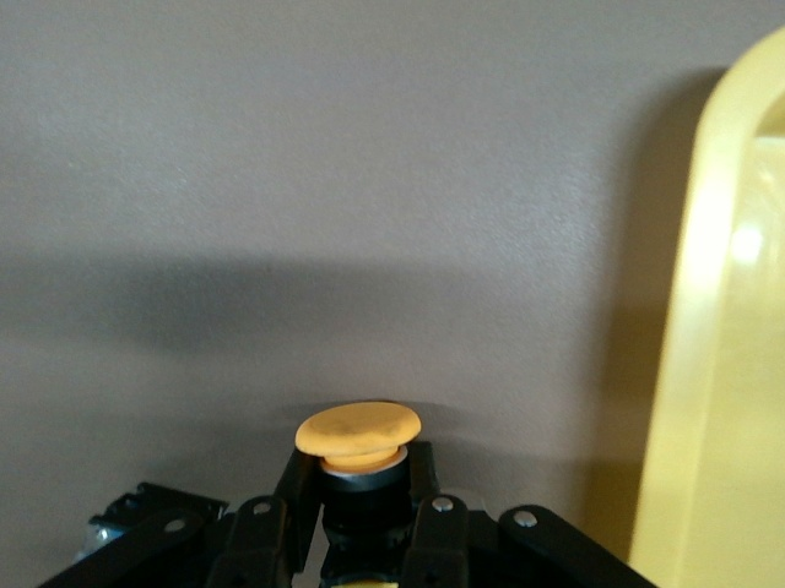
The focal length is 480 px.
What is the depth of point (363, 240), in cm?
16.1
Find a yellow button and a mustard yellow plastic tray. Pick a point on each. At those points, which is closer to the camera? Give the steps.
Yellow button: pixel (358, 435), depth: about 13.6 cm
Mustard yellow plastic tray: pixel (709, 526), depth: about 15.8 cm
Depths: 13.6 < 15.8
Closer: yellow button
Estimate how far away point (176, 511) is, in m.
0.113
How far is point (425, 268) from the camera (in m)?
0.161
